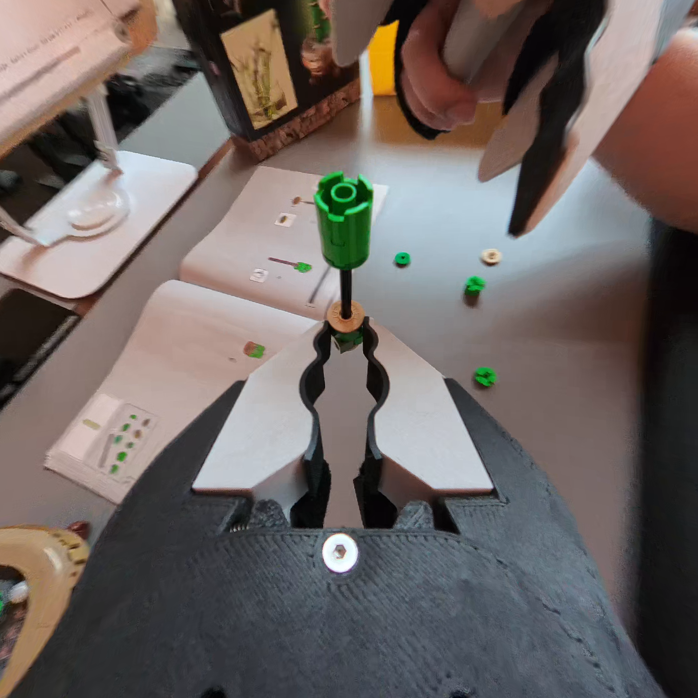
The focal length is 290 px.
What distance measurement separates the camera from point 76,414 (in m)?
0.260

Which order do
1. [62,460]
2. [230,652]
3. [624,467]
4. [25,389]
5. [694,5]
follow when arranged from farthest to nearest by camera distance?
[694,5] → [25,389] → [62,460] → [624,467] → [230,652]

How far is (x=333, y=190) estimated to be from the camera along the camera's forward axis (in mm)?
76

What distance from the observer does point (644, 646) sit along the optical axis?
16.1cm

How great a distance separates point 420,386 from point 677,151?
0.862 ft

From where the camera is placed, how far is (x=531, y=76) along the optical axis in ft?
0.374

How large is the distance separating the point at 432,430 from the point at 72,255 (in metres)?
0.452

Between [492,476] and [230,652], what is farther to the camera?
[492,476]

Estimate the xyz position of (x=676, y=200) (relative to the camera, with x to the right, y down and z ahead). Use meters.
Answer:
(0.240, -0.109, 0.215)

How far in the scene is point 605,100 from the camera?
8.4 cm

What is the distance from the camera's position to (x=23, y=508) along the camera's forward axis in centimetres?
23.0

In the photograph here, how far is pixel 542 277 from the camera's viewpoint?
27.6cm

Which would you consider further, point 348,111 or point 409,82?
point 348,111

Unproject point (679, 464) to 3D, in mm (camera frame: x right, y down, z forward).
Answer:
(210, 73, 186)

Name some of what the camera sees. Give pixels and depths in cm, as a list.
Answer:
- set box (272,64): 32.4 cm
- open instruction booklet (226,340): 26.9 cm
- thin black rod (345,287): 11.3 cm
- green cylinder (343,223): 7.7 cm
- tan disc (345,315): 13.2 cm

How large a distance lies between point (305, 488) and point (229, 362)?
0.689 feet

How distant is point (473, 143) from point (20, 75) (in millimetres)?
429

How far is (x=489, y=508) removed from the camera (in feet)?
0.198
